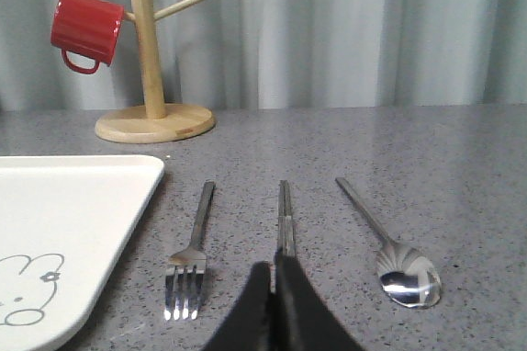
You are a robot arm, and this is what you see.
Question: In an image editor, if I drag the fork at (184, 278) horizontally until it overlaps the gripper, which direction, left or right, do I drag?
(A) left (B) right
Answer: B

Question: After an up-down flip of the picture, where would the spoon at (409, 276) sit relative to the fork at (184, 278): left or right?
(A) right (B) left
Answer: A

